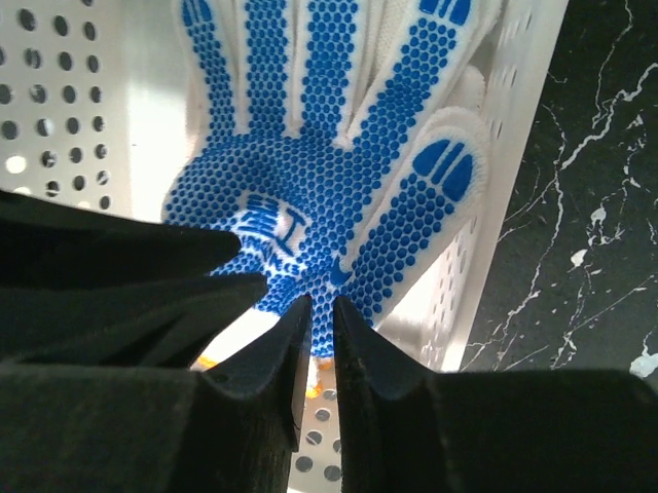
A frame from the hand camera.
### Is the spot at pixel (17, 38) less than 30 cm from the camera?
Yes

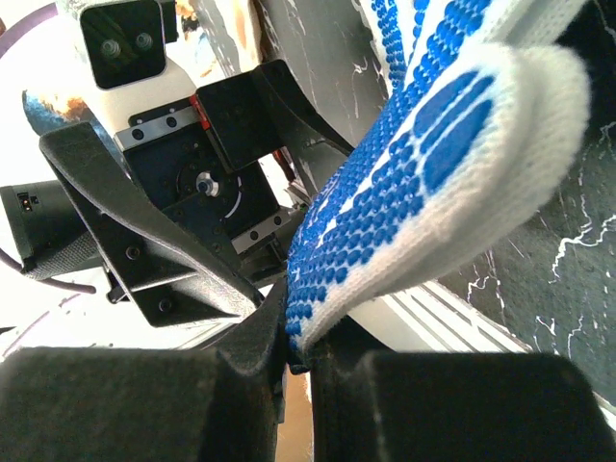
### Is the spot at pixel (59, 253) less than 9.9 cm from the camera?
No

